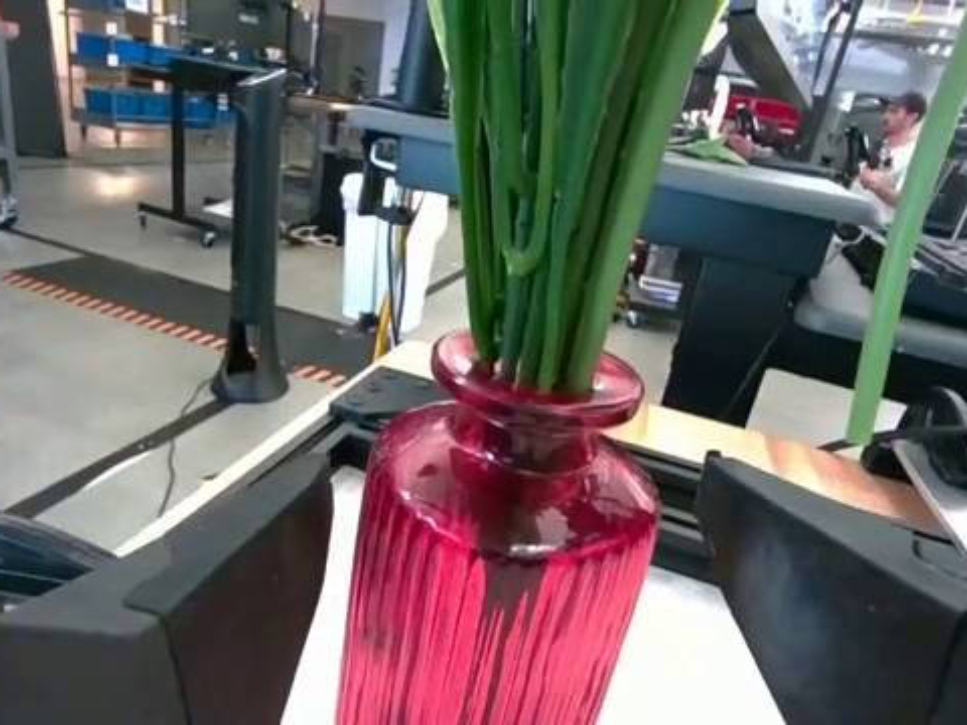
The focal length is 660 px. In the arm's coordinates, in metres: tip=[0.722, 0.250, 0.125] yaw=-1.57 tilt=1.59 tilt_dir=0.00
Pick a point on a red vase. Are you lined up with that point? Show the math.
Red vase: pixel (506, 536)
Going straight down, the gripper lands at: (521, 482)
Gap right in the picture ≈ -0.003 m
Gap up in the picture ≈ -0.013 m
Picture right, in the arm's axes = (cos(yaw), sin(yaw)) = (cos(-1.57), sin(-1.57)) = (0.001, -1.000)
Picture up, in the arm's axes = (-sin(yaw), cos(yaw)) = (1.000, 0.001)
Move = gap right × picture right + gap up × picture up = -0.003 × (0.001, -1.000) + (-0.013) × (1.000, 0.001) = (-0.013, 0.003) m
Target = tip + move = (0.722, 0.250) + (-0.013, 0.003) = (0.709, 0.253) m
Length of the move = √((-0.013)² + 0.003²) = 0.013 m
Lined up (within 0.02 m)? 0.013 < 0.02, so yes
